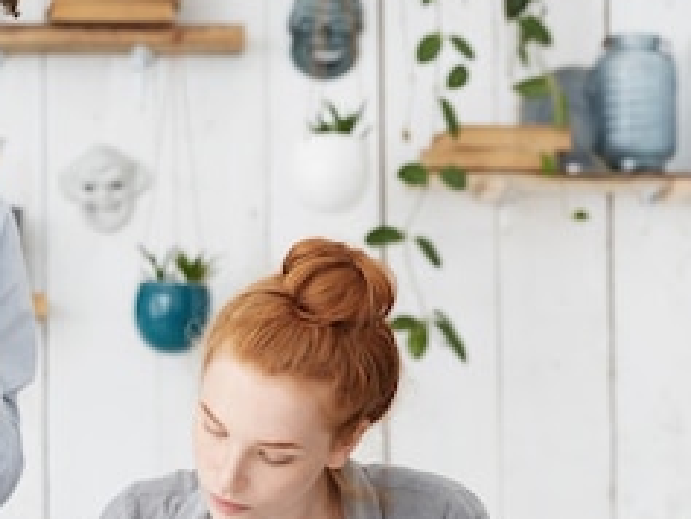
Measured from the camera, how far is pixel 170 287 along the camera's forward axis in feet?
13.1

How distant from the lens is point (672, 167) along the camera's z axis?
4.18 metres

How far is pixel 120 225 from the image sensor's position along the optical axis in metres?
4.05

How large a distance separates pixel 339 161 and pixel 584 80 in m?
0.47

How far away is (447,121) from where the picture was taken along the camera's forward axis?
3.97 m

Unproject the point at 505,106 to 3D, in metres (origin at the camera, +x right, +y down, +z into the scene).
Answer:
(0.27, -0.25, 4.13)

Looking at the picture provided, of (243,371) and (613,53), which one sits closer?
(243,371)

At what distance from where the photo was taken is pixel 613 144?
4.06 meters

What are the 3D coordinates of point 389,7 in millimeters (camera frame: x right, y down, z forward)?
(72, -419, 4133)

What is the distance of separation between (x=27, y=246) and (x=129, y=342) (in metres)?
0.23

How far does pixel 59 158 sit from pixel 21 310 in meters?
1.33

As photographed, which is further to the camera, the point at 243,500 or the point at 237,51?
the point at 237,51

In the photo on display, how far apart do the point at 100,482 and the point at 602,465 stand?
32.7 inches

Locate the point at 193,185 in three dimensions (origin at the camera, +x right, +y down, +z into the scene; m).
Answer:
(-0.25, -0.12, 4.08)

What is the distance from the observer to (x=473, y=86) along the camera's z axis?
4134mm

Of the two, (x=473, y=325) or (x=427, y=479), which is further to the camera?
(x=473, y=325)

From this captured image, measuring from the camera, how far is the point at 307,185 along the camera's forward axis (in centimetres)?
399

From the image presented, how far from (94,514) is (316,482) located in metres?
1.66

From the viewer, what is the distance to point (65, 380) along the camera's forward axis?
4.04 m

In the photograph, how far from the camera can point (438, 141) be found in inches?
157

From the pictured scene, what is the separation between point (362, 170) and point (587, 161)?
0.40 meters
